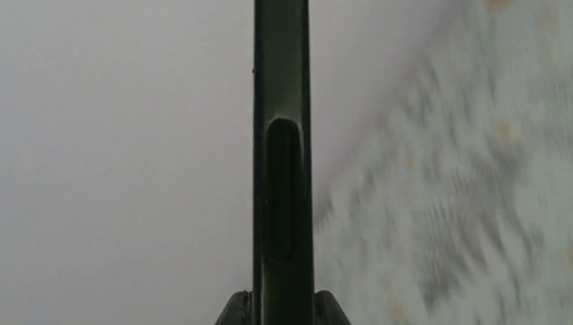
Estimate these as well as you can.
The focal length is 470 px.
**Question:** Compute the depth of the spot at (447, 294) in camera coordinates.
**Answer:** 394 millimetres from the camera.

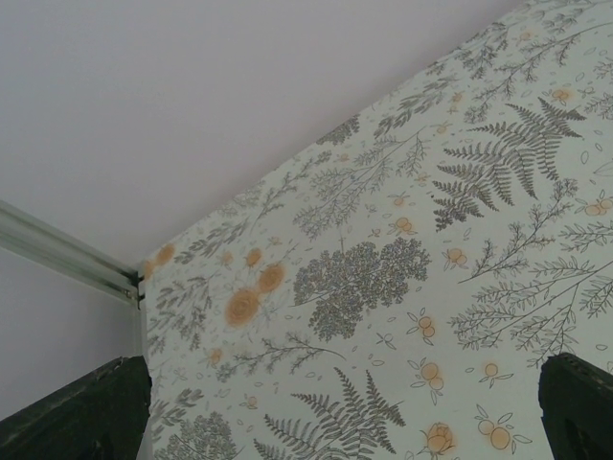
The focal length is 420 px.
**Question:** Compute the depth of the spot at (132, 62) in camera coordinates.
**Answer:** 387 millimetres from the camera.

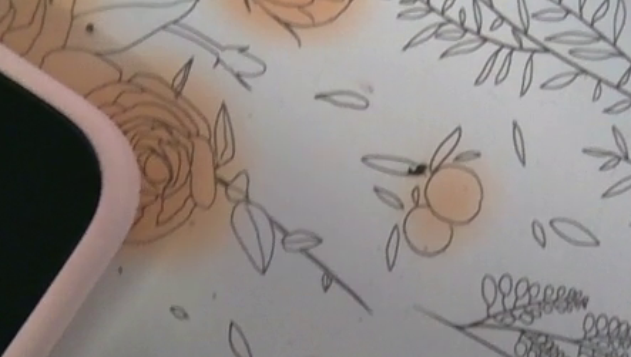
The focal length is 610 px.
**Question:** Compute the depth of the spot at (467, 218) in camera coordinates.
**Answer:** 102 millimetres from the camera.

